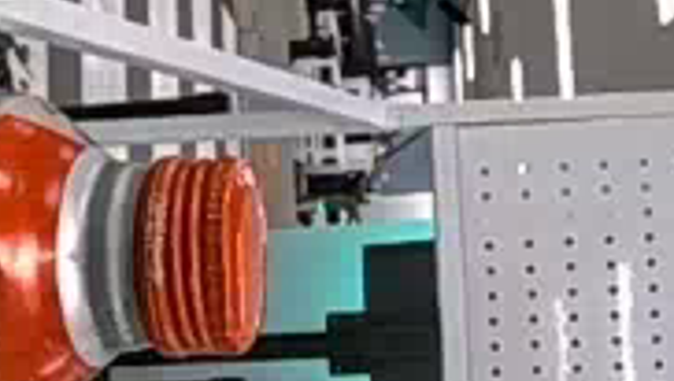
Point (409, 194) and point (375, 368) differ in depth, and the closer of them is point (375, 368).
Point (546, 190) and point (309, 279) differ in depth, and the closer of them is point (546, 190).
Point (661, 368) and point (98, 49) differ in depth, and the closer of them is point (98, 49).
The range from the camera to point (349, 61) is 8.59 m.
The vector from point (309, 279) to point (409, 194) has a length of 6.21 m.
